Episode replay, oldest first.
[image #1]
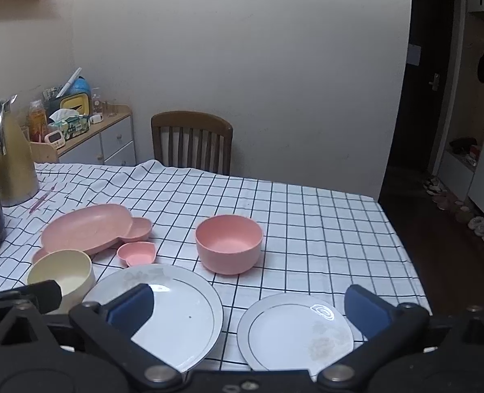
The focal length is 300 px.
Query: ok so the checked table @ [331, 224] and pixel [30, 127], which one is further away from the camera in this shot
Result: pixel [30, 127]
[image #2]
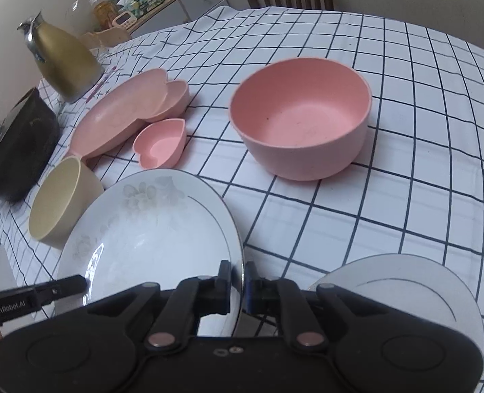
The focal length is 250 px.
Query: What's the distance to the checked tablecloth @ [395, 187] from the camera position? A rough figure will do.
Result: 7 inches
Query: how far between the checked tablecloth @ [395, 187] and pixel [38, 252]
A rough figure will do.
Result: 18 inches
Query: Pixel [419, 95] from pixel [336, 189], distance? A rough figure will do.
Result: 6 inches
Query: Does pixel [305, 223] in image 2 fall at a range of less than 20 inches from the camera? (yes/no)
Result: yes
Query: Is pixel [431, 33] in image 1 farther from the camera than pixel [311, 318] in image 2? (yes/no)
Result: yes
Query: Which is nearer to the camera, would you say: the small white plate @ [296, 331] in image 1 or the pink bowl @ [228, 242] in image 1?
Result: the small white plate
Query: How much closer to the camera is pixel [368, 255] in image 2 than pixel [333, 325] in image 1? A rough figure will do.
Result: 9 inches
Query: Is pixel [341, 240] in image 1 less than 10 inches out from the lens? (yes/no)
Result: no
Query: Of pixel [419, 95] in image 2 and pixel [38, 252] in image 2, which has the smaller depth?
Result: pixel [419, 95] in image 2
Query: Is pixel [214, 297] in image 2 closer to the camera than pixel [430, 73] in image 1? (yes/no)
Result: yes
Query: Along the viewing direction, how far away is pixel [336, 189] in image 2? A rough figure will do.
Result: 8 inches
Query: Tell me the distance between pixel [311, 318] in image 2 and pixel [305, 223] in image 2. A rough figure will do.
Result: 5 inches
